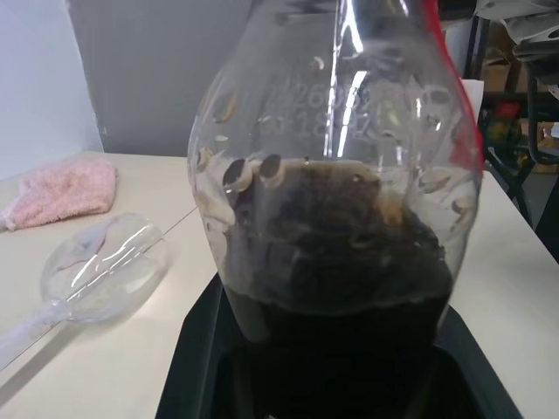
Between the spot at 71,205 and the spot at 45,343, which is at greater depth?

The spot at 71,205

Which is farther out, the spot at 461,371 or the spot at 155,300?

The spot at 155,300

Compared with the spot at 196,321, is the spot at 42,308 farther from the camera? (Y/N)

Y

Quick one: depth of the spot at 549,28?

23.1 centimetres

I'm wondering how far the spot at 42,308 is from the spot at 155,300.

8.3 centimetres

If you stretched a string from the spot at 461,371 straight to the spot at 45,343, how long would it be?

29.8 centimetres

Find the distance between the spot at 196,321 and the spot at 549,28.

30.0 centimetres

